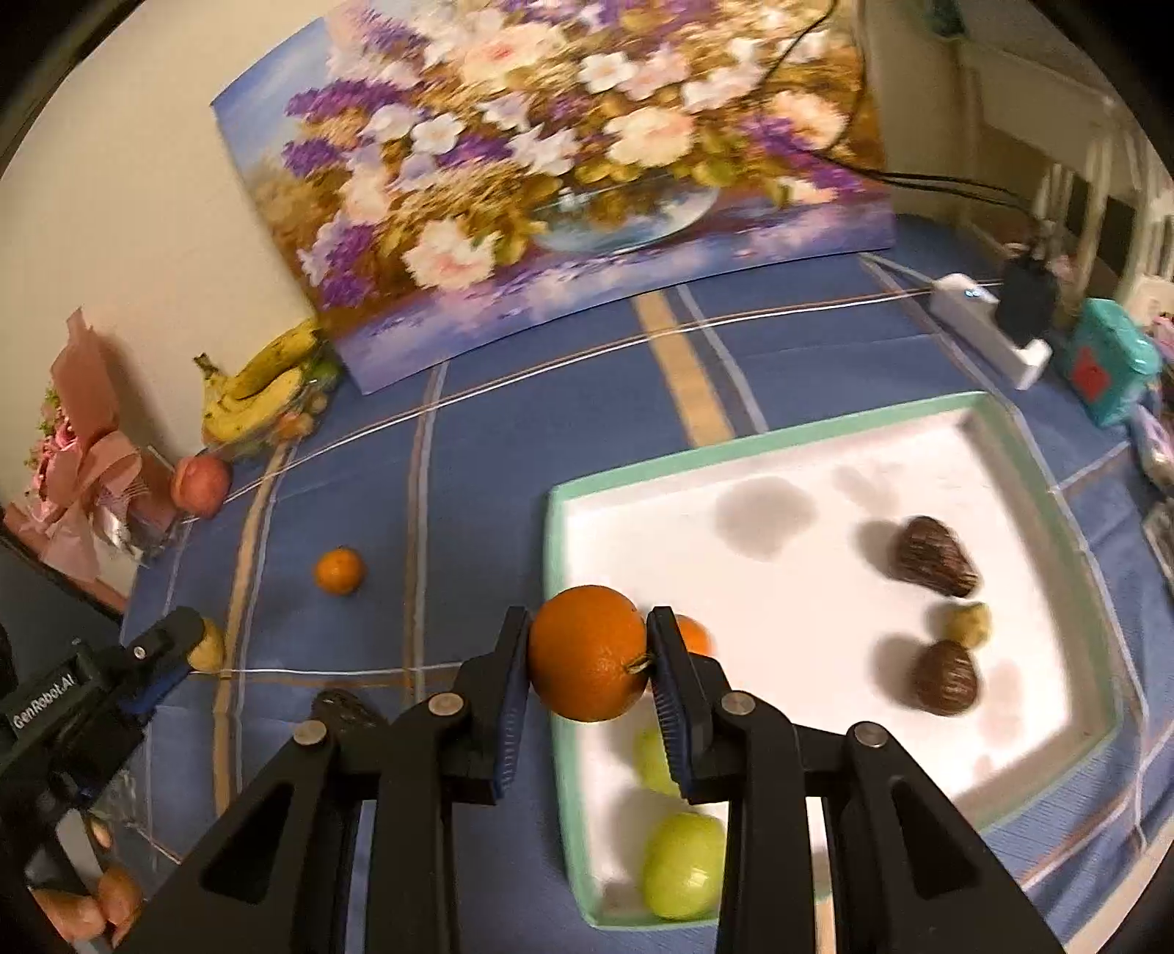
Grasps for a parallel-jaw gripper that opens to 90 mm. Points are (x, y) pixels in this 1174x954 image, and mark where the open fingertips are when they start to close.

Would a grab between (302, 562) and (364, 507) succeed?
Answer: No

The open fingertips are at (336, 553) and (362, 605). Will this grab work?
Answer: Yes

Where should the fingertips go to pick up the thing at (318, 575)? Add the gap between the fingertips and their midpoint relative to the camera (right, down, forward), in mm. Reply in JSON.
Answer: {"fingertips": [[314, 604], [381, 542]], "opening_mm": 75, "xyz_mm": [-174, 51, 293]}

